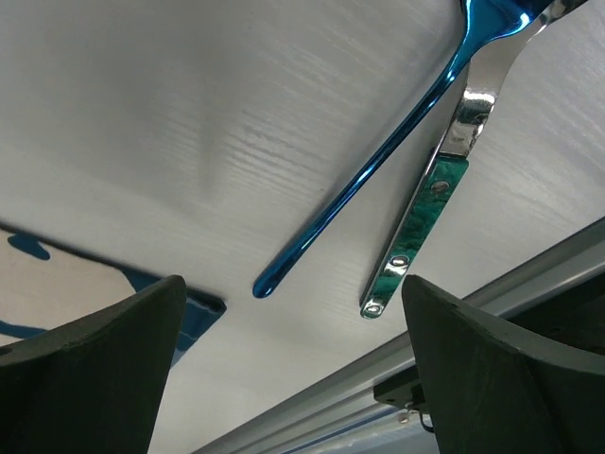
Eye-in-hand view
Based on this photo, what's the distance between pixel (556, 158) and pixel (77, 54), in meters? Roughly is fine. The actual distance between pixel (556, 158) and pixel (77, 54) is close to 0.17m.
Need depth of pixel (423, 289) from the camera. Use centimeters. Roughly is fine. The distance between the lens and pixel (423, 289) is 13cm.
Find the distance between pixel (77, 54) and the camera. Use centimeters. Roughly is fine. Pixel (77, 54) sits 11cm from the camera.
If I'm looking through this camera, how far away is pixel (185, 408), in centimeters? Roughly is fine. The depth of pixel (185, 408) is 36cm.
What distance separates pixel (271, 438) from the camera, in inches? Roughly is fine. The range from the camera to pixel (271, 438) is 17in.
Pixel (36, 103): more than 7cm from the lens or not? Yes.
